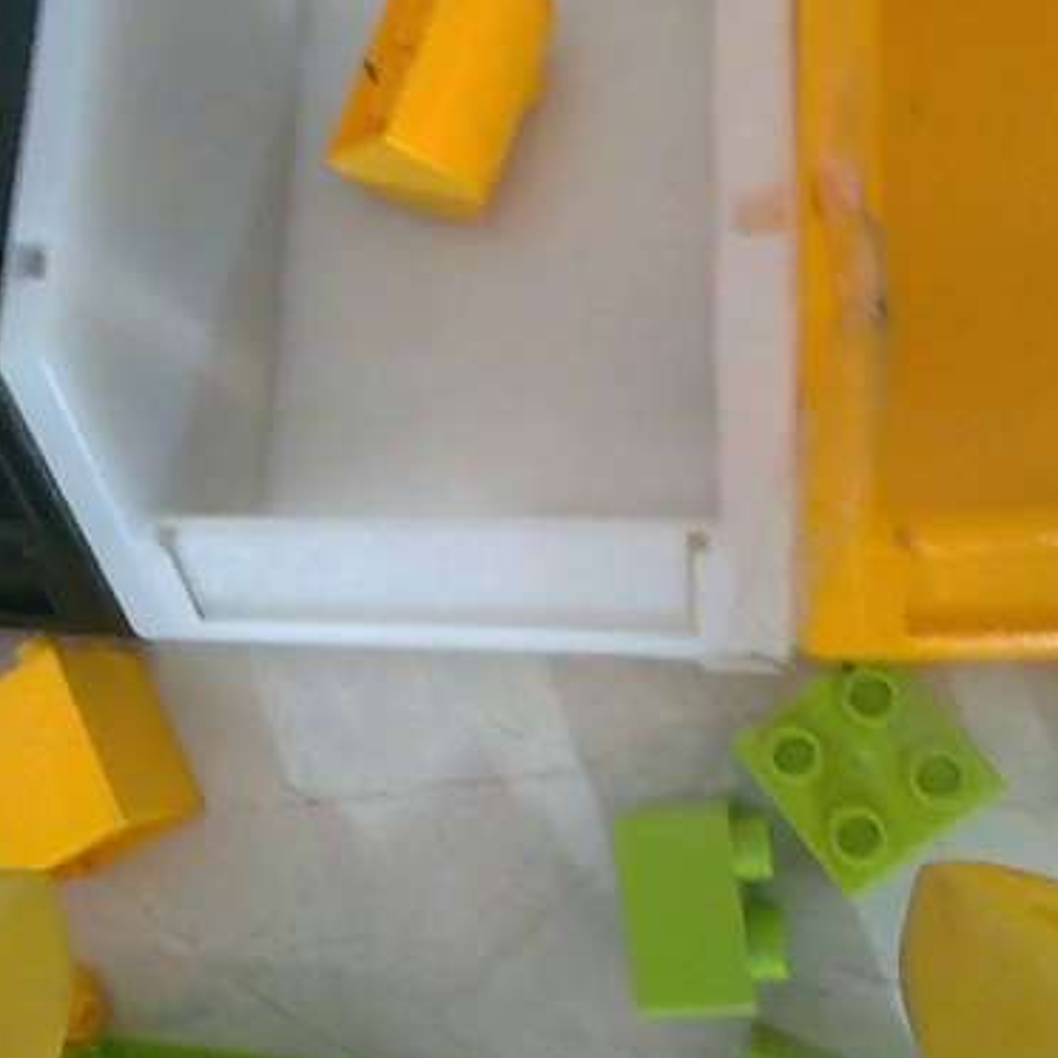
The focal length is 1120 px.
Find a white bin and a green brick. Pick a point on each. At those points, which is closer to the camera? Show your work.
White bin: at (328, 416), depth ≈ 24.2 cm
Green brick: at (866, 763), depth ≈ 18.5 cm
Compare the depths: 18.5 < 24.2
Closer to the camera: green brick
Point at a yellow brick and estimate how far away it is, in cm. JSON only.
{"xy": [69, 772], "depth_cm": 21.4}
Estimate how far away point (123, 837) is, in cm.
22.4
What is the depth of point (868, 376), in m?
0.143
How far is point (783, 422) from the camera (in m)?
0.151
